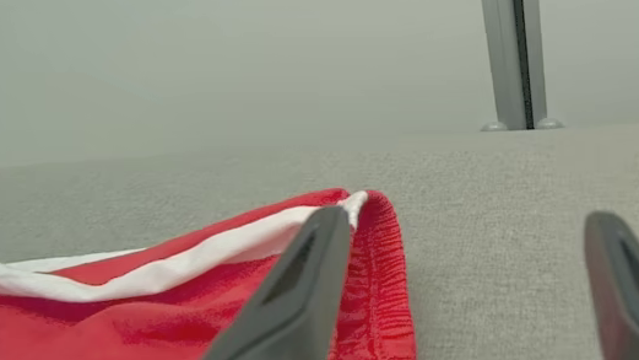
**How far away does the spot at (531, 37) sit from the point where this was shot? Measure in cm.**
Roughly 65.5 cm from the viewpoint.

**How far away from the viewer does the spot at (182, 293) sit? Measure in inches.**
Close to 11.6 in.

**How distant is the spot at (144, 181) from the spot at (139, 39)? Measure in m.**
It's about 0.419 m.

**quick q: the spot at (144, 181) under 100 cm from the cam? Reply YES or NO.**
YES.

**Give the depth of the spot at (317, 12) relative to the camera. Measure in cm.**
Depth: 74.5 cm.

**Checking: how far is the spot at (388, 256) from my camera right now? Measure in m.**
That's 0.255 m.

